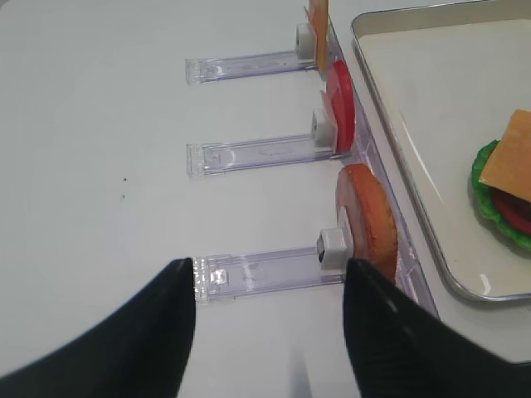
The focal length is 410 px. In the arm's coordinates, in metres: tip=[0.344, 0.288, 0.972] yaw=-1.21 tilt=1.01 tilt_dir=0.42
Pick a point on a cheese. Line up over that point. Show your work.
Cheese: at (506, 173)
Spot straight below the gripper: (292, 391)
Gap right in the image ≈ 0.177 m
Gap up in the image ≈ 0.147 m
Image right, in the arm's axes = (cos(yaw), sin(yaw)) = (cos(-1.21), sin(-1.21)) = (0.353, -0.936)
Image up, in the arm's axes = (-sin(yaw), cos(yaw)) = (0.936, 0.353)
Move = gap right · image right + gap up · image up = 0.177 · (0.353, -0.936) + 0.147 · (0.936, 0.353) = (0.200, -0.114) m
New position = tip + move = (0.344, 0.288) + (0.200, -0.114) = (0.544, 0.174) m
Distance to move = √(0.200² + (-0.114)²) = 0.230 m
Lined up to begin with (within 0.02 m)? 0.230 ≥ 0.02, so no
